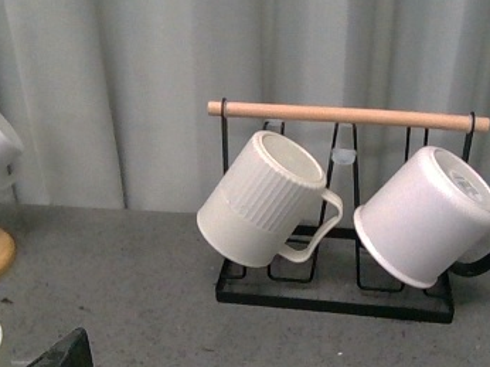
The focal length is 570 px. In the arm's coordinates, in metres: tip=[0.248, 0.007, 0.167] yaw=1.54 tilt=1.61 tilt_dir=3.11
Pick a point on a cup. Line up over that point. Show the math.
Cup: at (272, 184)
Spot straight below the gripper: below the picture
Error right in the picture: about -0.007 m
Error up in the picture: about 0.340 m
Picture right, in the arm's axes = (cos(yaw), sin(yaw)) = (cos(1.54), sin(1.54)) = (0.031, 1.000)
Picture up, in the arm's axes = (-sin(yaw), cos(yaw)) = (-1.000, 0.031)
Move = error right * picture right + error up * picture up = -0.007 * (0.031, 1.000) + 0.340 * (-1.000, 0.031) = (-0.340, 0.004) m
Target = tip + move = (0.248, 0.007) + (-0.340, 0.004) = (-0.092, 0.011) m
Distance to move = sqrt((-0.340)^2 + 0.004^2) = 0.340 m
Lined up before moving (within 0.02 m)? 0.340 >= 0.02, so no
